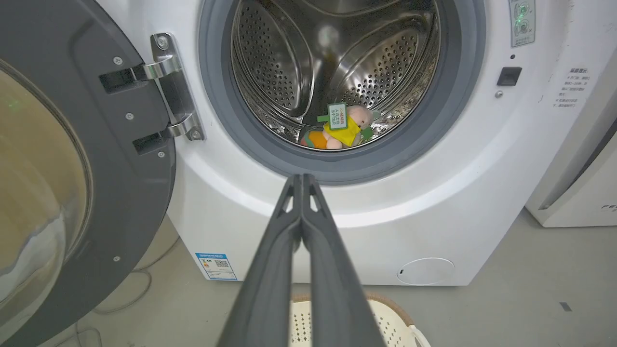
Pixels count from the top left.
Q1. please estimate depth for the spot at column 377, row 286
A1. About 55.5 centimeters.

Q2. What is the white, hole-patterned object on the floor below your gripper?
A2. A basket

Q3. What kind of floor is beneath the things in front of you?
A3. It is a plain, smooth grey floor.

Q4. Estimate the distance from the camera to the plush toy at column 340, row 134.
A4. The depth is 47.5 centimeters.

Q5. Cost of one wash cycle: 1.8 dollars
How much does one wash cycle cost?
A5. 1.8 dollars

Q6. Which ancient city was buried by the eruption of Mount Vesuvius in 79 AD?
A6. The Roman city of Pompeii was buried by that eruption.

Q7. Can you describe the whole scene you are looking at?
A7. A white front-loading washing machine stands on a grey floor with its round door swung open to the left. A small colourful toy with a yellow middle lies inside the metal drum. Your dark gripper reaches in from the bottom, above a pale basket with holes.

